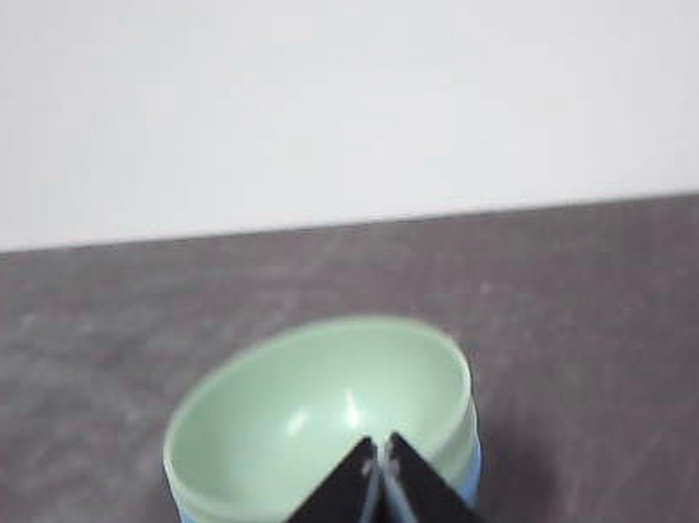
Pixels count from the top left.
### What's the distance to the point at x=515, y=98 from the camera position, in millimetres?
733 millimetres.

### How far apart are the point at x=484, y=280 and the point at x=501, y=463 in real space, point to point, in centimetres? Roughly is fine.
24 centimetres.

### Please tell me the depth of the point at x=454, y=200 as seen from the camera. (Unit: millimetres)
788 millimetres.

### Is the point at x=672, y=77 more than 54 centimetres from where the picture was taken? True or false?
True.

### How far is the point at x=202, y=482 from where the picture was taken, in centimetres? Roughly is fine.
35 centimetres.

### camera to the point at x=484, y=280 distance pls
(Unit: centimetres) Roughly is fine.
63 centimetres.

